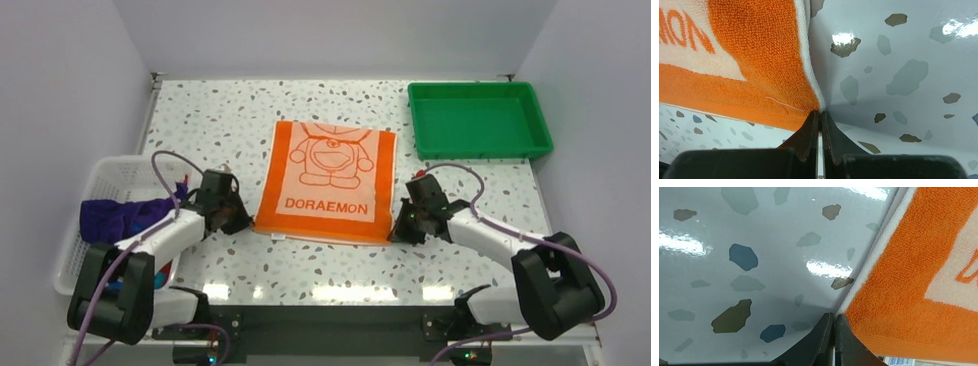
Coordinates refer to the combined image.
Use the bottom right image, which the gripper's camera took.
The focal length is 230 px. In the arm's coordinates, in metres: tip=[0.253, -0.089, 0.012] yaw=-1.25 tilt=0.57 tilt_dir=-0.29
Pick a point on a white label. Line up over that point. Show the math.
White label: at (898, 361)
Going straight down, the gripper lands at: (834, 317)
Error right in the image ≈ 0.053 m
Error up in the image ≈ -0.051 m
Image right, in the arm's axes = (cos(yaw), sin(yaw)) = (cos(-1.25), sin(-1.25)) = (0.315, -0.949)
Image up, in the arm's axes = (-sin(yaw), cos(yaw)) = (0.949, 0.315)
Move = error right · image right + error up · image up = 0.053 · (0.315, -0.949) + (-0.051) · (0.949, 0.315) = (-0.032, -0.066) m
Target = tip + move = (0.253, -0.089) + (-0.032, -0.066) = (0.221, -0.155) m
Length of the move = √((-0.032)² + (-0.066)²) = 0.073 m
Lined up before the move (within 0.02 m)? 0.073 ≥ 0.02, so no
